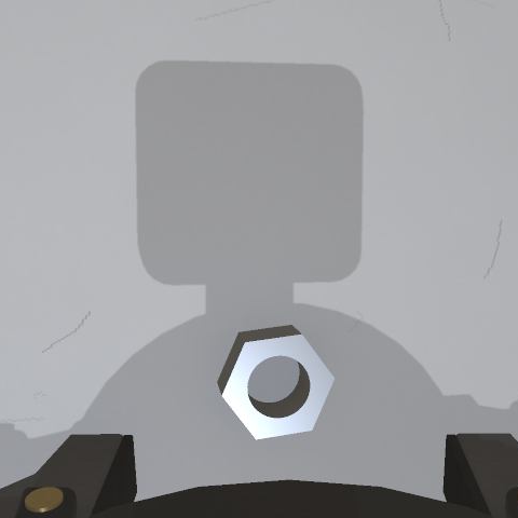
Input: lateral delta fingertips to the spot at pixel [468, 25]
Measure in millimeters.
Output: 30 millimeters right to line up with the spot at pixel [468, 25].
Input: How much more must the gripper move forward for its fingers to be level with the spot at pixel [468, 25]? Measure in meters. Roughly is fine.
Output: 0.03 meters from the fingertips.
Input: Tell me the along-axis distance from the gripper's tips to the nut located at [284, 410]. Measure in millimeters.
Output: The nut located at [284, 410]: 10 millimeters.
